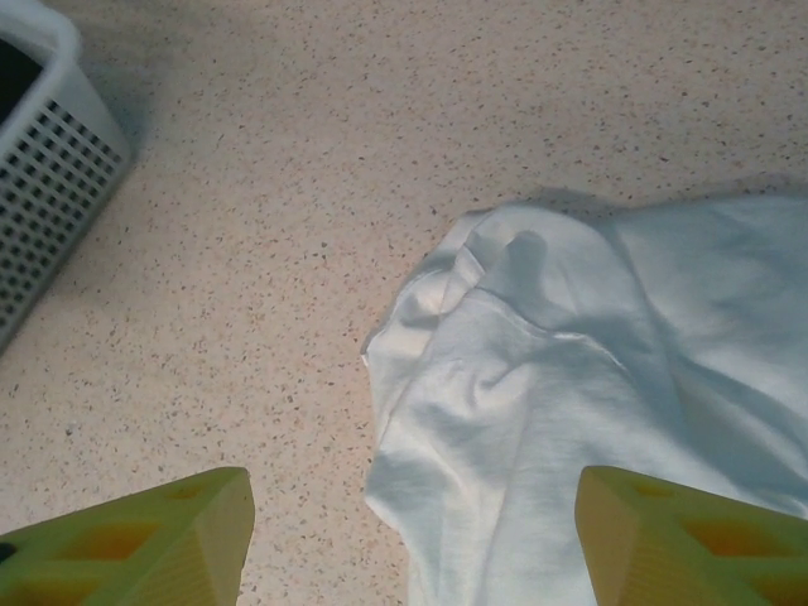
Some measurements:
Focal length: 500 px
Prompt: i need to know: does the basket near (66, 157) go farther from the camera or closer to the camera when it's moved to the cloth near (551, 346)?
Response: closer

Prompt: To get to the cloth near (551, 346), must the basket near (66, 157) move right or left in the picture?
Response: right

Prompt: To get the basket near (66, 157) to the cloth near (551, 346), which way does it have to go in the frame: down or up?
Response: down

